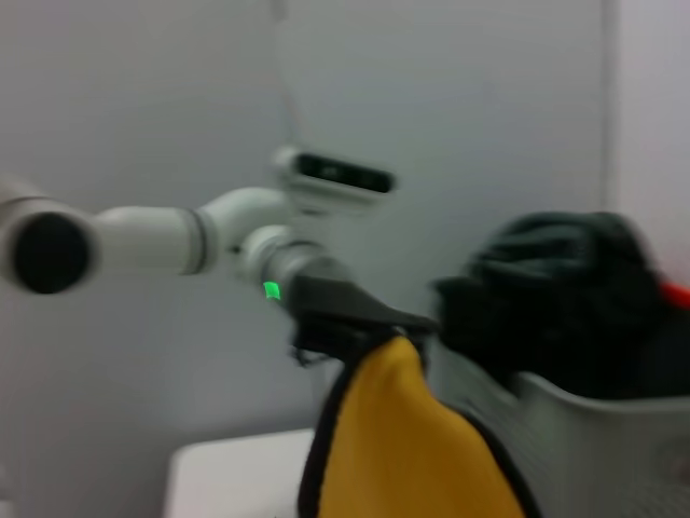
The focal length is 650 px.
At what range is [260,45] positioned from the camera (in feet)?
2.342

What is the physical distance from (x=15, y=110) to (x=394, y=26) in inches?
16.24

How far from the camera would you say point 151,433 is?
2.580 feet

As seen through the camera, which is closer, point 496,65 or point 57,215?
point 57,215

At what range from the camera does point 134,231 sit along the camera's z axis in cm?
46.4

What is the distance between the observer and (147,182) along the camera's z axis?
72.3 cm

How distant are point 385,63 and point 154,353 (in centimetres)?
42.9

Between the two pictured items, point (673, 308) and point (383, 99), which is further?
point (383, 99)

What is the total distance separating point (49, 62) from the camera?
67.5 cm

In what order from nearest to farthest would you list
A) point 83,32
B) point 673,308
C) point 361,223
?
point 673,308 < point 83,32 < point 361,223

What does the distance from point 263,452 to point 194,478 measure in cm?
8.4

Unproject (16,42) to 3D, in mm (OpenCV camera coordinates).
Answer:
(-338, -220, 664)

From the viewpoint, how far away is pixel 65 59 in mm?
678

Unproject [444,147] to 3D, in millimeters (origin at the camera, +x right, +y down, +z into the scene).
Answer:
(111, -136, 781)

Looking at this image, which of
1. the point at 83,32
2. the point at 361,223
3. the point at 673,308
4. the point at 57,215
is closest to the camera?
the point at 57,215

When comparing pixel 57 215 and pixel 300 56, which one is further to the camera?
pixel 300 56

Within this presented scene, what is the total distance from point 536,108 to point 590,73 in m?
0.078

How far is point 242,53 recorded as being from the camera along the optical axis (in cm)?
71.2

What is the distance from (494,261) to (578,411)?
0.238 metres

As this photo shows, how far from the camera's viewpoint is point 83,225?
0.434 meters

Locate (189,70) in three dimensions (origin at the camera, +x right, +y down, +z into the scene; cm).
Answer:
(-17.5, -20.4, 70.5)

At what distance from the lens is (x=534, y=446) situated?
0.529 metres

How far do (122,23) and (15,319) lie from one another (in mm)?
340
